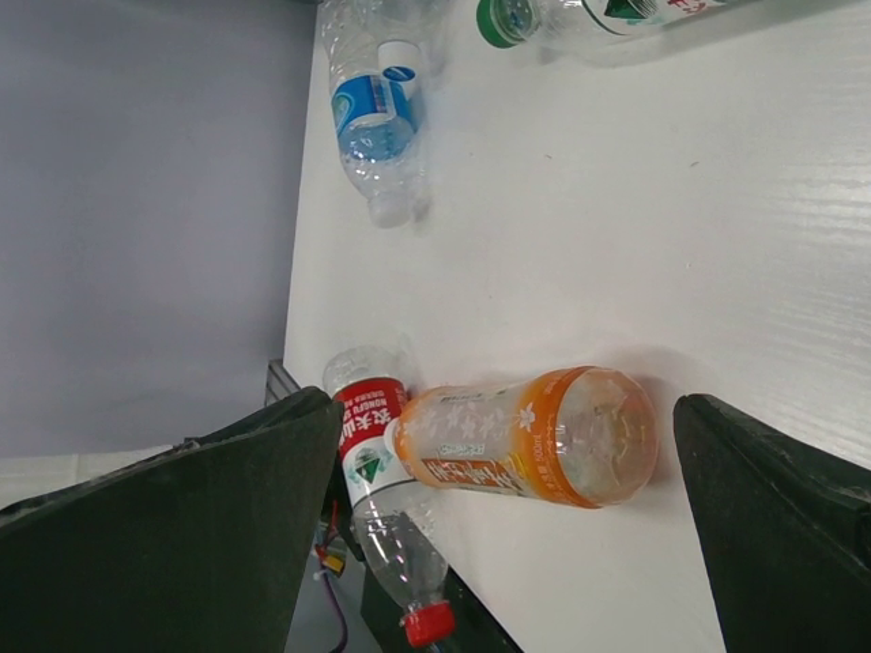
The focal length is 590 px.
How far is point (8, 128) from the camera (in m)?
0.608
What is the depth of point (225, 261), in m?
0.766
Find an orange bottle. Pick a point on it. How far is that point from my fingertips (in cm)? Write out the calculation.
Where the fingertips would meet: at (505, 396), depth ~ 14.9 cm
Orange bottle: at (546, 438), depth ~ 25.3 cm
Ahead = object depth - fingertip depth = 25.3 - 14.9 = 10.4 cm
Right of the fingertips ~ 1.6 cm
Down from the fingertips ~ 3.1 cm
Distance = sqrt(ahead**2 + right**2 + down**2) = sqrt(10.4**2 + 1.6**2 + 3.1**2) = 11.0 cm
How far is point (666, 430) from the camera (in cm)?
28.1
